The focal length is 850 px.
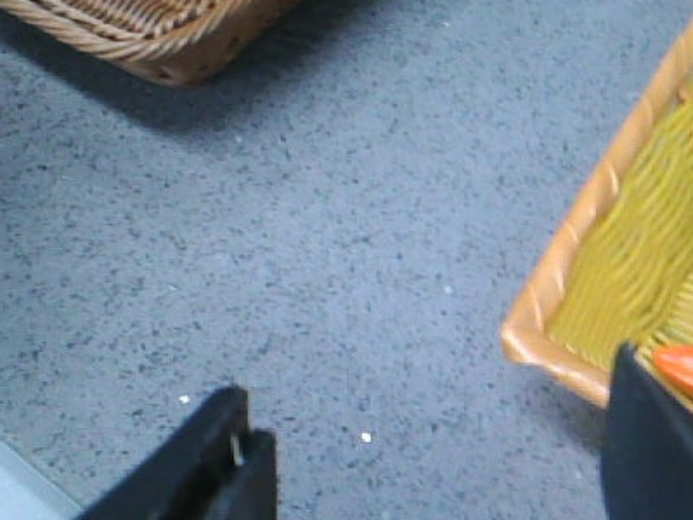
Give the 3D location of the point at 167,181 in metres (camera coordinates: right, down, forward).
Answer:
(-0.083, -0.037, 0.406)

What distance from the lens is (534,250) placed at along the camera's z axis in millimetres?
366

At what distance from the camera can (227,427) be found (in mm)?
101

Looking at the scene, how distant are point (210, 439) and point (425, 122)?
0.332 metres

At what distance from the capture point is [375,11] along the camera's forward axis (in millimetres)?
462

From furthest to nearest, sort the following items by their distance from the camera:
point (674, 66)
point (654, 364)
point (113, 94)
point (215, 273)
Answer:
point (113, 94), point (215, 273), point (674, 66), point (654, 364)

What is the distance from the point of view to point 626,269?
310 millimetres

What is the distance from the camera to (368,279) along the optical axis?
0.365 meters

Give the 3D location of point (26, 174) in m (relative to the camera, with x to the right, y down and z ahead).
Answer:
(-0.150, -0.041, 0.417)

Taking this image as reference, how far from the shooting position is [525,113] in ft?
1.351

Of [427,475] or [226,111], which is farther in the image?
[226,111]

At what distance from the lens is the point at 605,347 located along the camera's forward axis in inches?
11.96

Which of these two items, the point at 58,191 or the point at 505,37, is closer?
the point at 58,191

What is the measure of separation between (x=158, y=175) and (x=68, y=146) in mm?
51

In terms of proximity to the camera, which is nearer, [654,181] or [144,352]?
[654,181]

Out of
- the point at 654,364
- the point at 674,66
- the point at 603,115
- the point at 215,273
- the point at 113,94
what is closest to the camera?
the point at 654,364

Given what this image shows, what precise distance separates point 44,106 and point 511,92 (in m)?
0.235

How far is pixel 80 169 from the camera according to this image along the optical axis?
0.415 metres

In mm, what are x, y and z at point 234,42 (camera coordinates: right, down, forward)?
(-56, -109, 428)

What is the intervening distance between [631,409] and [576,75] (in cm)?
35.3

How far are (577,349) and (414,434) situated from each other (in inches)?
2.89

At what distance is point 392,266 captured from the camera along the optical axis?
36.8 centimetres

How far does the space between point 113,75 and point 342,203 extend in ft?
0.490
